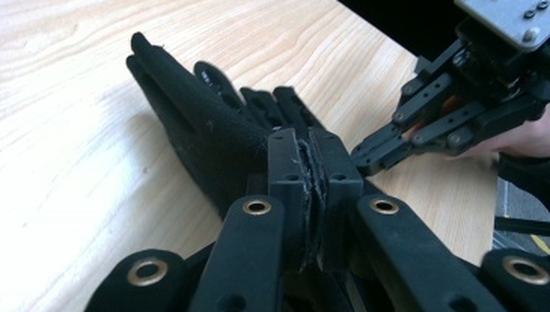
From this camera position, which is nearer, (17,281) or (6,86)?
(17,281)

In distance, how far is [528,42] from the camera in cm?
16.3

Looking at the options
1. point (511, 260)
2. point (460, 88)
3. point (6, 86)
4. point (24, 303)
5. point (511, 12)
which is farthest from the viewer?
point (460, 88)

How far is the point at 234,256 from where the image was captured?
61 millimetres

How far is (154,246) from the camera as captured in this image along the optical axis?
6.69 inches

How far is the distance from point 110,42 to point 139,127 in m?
0.081

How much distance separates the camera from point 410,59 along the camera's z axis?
0.410 metres

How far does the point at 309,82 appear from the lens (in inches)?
11.92

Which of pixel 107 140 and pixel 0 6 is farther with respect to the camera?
pixel 0 6

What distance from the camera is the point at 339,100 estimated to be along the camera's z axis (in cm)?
30.3

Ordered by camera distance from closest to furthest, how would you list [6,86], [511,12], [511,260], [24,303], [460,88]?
[511,260]
[24,303]
[511,12]
[6,86]
[460,88]

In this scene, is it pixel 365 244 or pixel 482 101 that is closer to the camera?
pixel 365 244

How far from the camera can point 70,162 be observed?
0.591 feet

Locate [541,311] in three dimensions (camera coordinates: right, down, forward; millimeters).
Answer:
(41, 24, 49)

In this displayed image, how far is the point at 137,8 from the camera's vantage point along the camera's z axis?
27.7 cm

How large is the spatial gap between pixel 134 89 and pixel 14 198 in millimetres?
98

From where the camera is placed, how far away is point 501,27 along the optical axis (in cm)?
17.1

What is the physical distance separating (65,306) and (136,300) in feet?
0.396

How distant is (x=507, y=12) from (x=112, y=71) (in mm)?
242

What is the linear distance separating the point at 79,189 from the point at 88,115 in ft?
0.169

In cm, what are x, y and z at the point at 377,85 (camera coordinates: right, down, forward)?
(10.8, -7.5, 34.5)

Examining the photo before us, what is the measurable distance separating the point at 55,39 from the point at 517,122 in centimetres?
31.2

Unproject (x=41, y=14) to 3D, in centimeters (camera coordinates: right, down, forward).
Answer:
(-16.6, -10.1, 23.5)
